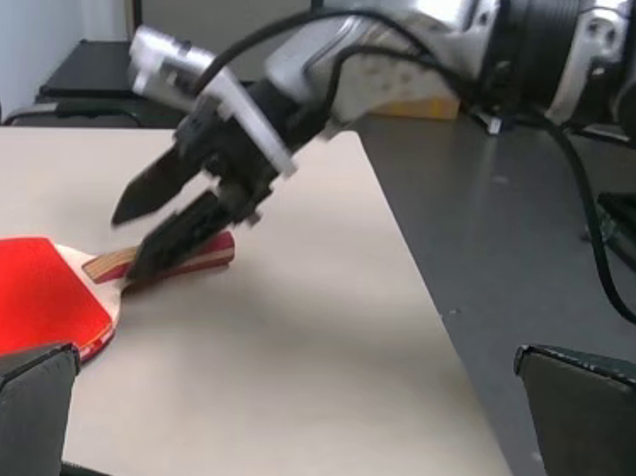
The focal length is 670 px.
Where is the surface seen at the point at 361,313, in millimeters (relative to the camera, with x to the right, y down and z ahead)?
(26, 48, 421)

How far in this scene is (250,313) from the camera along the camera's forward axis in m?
0.411

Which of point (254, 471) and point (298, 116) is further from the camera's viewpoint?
point (298, 116)

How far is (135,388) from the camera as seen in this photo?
13.50 inches

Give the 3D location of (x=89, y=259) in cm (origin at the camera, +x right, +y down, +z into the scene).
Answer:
(-14.8, 1.4, 42.6)

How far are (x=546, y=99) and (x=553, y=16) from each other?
0.040 metres

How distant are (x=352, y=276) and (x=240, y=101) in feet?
0.490

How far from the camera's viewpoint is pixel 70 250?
430 millimetres

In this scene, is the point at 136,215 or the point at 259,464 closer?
the point at 259,464

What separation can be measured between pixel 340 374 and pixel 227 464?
3.60 inches

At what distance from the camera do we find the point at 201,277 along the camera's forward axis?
0.443 metres

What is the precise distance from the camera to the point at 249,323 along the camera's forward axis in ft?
1.317

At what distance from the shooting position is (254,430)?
1.058ft

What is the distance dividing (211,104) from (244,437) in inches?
7.04

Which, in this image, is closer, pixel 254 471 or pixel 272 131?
pixel 254 471

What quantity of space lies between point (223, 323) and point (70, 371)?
303 millimetres

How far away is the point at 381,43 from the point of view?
371 millimetres

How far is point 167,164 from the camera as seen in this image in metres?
0.411

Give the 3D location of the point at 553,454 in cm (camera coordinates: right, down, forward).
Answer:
(3.3, 3.1, 9.7)

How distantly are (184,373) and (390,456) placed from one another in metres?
0.118

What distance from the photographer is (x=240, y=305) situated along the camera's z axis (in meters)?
0.419
